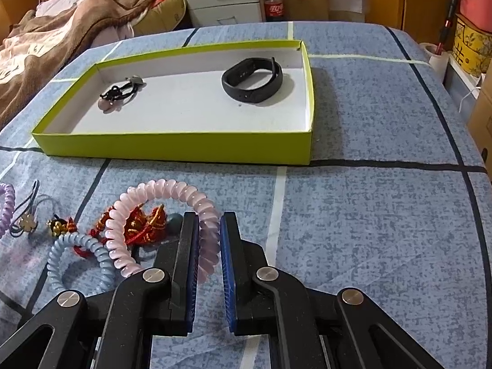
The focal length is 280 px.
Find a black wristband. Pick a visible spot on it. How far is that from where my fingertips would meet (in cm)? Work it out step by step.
Where the fingertips would meet: pixel (209, 228), depth: about 12.9 cm
Black wristband: pixel (247, 66), depth: about 27.8 cm
Forward = object depth - fingertip depth = 27.8 - 12.9 = 14.9 cm
Right of the fingertips: about 4.2 cm
Down from the fingertips: about -12.7 cm
Distance = sqrt(forward^2 + right^2 + down^2) = sqrt(14.9^2 + 4.2^2 + (-12.7)^2) = 20.0 cm
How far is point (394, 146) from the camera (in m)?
0.182
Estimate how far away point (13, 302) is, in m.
0.152
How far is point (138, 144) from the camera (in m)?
0.218
